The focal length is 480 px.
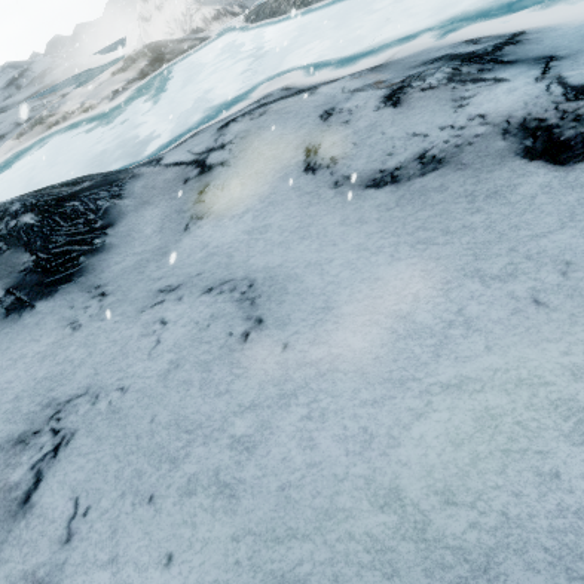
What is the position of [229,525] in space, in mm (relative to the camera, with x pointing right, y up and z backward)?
(-287, -1067, -2371)

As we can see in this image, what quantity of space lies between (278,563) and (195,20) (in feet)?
70.0

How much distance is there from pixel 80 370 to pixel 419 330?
2.54 meters

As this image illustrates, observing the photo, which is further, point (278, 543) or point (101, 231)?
point (101, 231)

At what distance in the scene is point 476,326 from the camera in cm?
261

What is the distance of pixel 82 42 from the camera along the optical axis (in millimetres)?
51872

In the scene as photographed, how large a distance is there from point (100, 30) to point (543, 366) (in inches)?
2350

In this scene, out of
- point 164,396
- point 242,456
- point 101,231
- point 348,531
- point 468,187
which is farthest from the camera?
point 101,231

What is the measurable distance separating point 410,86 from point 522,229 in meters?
2.62

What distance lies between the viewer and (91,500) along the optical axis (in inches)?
109

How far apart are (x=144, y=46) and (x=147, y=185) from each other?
13.8 m

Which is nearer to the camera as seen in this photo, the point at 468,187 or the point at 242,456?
the point at 242,456

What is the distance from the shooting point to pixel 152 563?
93.7 inches

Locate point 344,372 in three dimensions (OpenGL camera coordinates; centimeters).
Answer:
(30, -44, -278)

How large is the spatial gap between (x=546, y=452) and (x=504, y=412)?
9.4 inches

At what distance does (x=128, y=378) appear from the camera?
3409mm

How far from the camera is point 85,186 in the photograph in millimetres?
6793

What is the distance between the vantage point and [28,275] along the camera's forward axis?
535 cm

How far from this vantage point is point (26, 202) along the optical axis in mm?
6342

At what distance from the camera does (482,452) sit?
2144mm

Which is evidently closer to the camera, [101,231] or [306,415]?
[306,415]

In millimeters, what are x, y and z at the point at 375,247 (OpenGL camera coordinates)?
(617, 345, -3479)

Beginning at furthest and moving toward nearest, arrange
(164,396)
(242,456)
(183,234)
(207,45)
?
1. (207,45)
2. (183,234)
3. (164,396)
4. (242,456)
